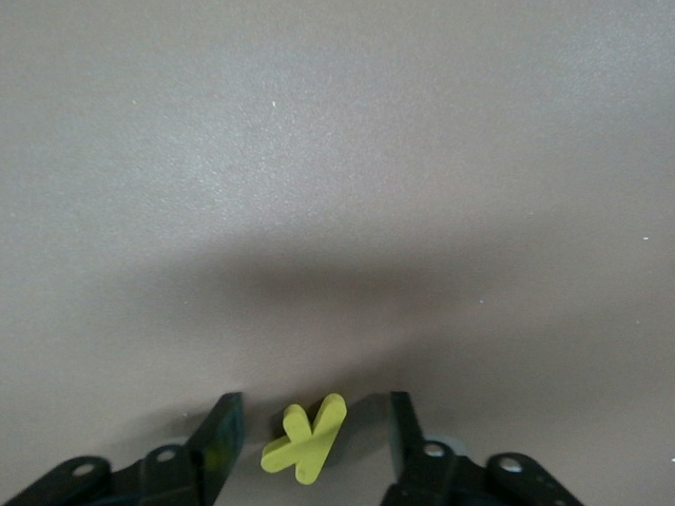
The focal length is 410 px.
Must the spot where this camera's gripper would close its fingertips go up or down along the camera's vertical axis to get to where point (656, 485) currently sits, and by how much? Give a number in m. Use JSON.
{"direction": "down", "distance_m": 0.034}

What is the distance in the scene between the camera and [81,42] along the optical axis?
13.6 centimetres

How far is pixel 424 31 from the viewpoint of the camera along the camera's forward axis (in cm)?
14.7

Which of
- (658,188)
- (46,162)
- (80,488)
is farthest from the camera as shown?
(658,188)

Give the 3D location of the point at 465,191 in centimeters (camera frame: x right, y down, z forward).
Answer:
(4.7, -2.5, 15.4)

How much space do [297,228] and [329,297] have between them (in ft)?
0.092

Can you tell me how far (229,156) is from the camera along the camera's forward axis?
14.4cm

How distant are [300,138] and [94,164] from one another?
0.071m

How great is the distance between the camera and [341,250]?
0.494 ft

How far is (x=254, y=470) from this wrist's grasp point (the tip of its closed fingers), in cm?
3.1

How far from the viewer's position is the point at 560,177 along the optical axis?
0.157m

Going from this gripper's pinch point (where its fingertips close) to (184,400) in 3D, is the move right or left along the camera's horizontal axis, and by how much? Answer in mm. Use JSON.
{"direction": "left", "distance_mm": 47}

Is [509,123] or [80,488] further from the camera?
[509,123]

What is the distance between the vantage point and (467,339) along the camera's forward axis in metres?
0.159

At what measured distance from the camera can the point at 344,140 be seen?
14.7 cm

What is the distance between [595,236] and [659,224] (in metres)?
0.028

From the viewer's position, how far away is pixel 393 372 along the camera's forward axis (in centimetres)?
15.7

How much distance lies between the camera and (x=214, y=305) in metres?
0.147

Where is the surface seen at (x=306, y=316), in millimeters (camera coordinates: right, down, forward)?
(-13, 22, 151)

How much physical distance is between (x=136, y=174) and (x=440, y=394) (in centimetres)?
13.8

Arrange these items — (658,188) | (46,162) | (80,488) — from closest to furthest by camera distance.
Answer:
1. (80,488)
2. (46,162)
3. (658,188)

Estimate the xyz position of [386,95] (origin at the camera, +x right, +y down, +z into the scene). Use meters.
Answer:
(0.017, -0.059, 0.148)

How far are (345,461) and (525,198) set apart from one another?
123 millimetres

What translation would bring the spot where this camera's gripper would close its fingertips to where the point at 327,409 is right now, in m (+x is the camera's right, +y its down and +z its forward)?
(0.006, -0.007, -0.017)

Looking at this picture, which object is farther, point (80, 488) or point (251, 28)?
point (251, 28)

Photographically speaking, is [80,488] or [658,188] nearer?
[80,488]

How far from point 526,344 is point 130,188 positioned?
0.159 metres
